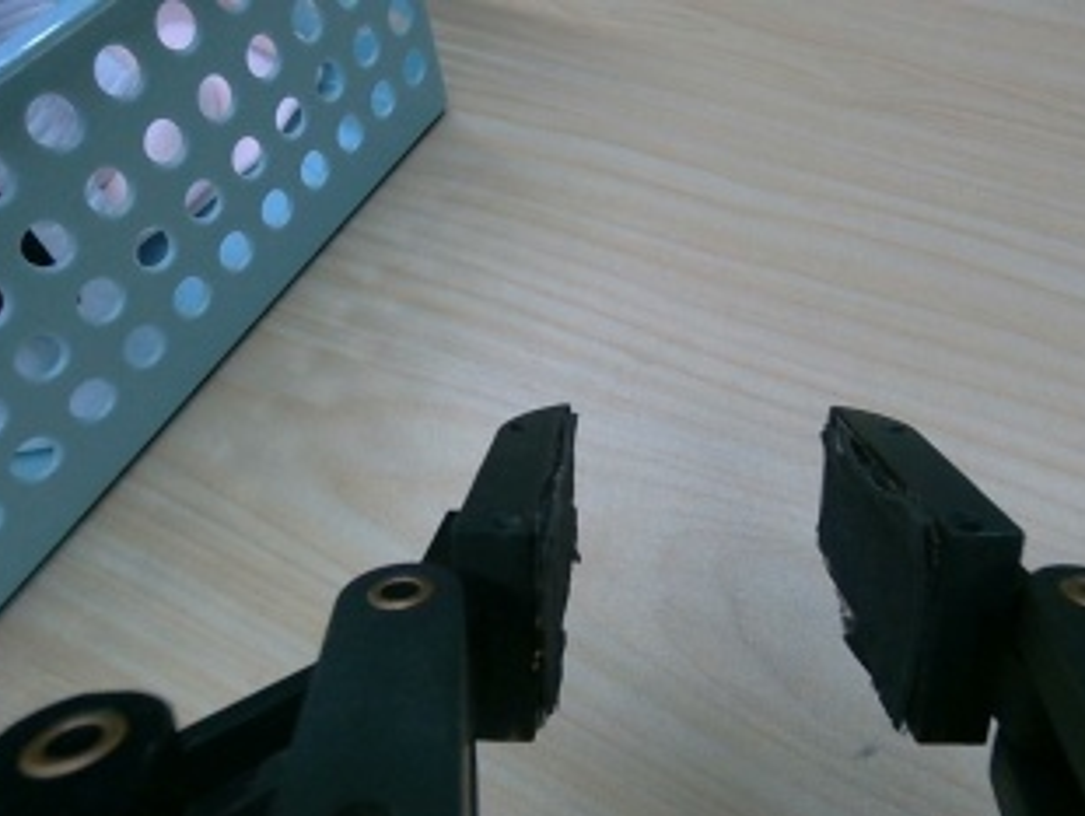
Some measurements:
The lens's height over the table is 0.152 metres.
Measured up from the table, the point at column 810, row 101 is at 0.000 metres.
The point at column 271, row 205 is 0.025 metres above the table.
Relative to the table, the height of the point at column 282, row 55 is 0.052 metres.
